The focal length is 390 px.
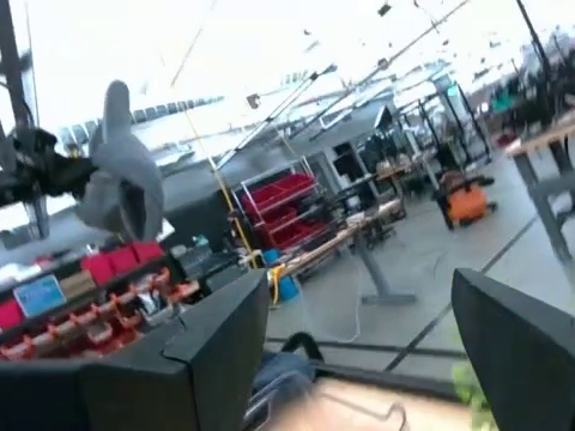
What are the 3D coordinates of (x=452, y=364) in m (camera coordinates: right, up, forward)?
(0.884, -0.799, 1.972)

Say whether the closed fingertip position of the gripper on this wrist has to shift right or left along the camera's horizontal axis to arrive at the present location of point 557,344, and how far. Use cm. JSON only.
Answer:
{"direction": "right", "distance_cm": 2.5}

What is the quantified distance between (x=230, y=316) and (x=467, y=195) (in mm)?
4453

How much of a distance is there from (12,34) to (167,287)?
1450 millimetres

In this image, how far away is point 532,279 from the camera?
2.335 metres

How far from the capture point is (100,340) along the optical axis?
2.208m

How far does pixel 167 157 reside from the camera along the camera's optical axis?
5304 mm

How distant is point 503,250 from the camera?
9.713ft

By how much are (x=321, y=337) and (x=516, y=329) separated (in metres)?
3.339

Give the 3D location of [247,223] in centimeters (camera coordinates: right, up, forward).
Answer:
(-53.9, -10.9, 543.0)

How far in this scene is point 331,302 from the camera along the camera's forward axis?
398.7 cm

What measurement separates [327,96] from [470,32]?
6.908 ft

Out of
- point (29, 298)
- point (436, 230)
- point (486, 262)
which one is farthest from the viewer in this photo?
point (436, 230)

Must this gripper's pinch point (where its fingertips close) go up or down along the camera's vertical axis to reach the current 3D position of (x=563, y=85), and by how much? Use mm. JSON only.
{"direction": "up", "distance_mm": 908}

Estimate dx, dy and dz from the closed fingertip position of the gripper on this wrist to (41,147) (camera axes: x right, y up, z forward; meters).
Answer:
(-0.405, 0.126, 0.528)

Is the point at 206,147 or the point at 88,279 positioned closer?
the point at 88,279

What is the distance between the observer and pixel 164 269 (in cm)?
241.6

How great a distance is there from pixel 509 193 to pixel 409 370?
318.1 centimetres

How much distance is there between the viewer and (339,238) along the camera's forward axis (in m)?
2.797

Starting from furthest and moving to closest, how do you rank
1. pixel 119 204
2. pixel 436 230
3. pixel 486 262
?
1. pixel 436 230
2. pixel 486 262
3. pixel 119 204

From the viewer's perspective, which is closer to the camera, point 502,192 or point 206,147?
point 502,192

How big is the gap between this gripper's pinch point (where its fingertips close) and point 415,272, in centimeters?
370.7

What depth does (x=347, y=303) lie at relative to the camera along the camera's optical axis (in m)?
3.700

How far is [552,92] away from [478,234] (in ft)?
5.167

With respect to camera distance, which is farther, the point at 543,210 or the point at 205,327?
the point at 543,210

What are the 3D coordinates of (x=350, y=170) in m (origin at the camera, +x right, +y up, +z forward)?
(0.906, 0.637, 5.412)

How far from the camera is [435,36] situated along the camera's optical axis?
5.084 metres
